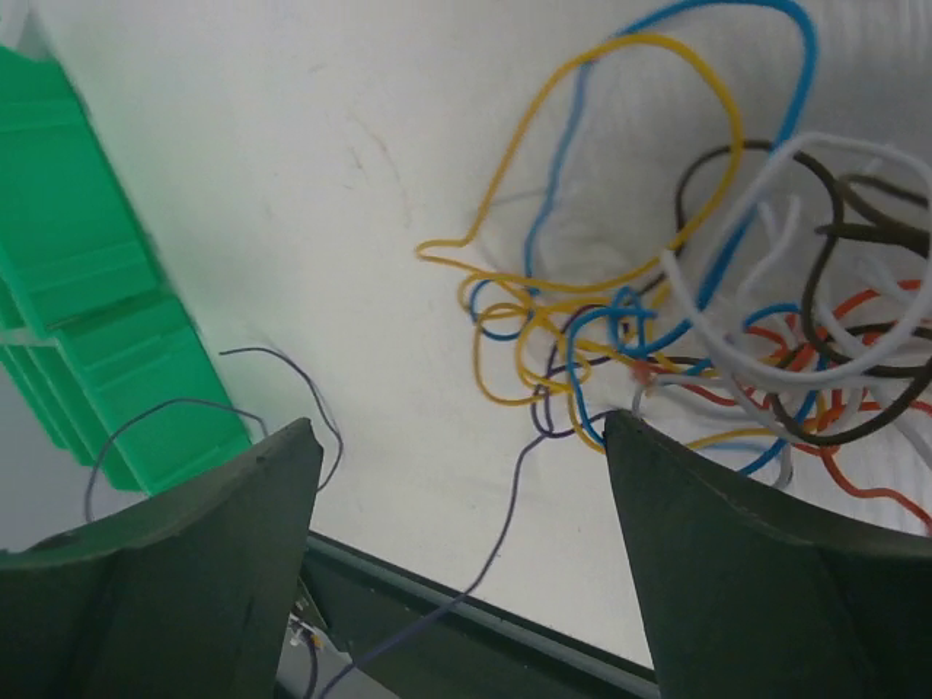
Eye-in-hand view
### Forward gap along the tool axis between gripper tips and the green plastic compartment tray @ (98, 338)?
About 0.150m.

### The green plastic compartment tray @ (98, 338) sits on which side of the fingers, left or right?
Left, no doubt.

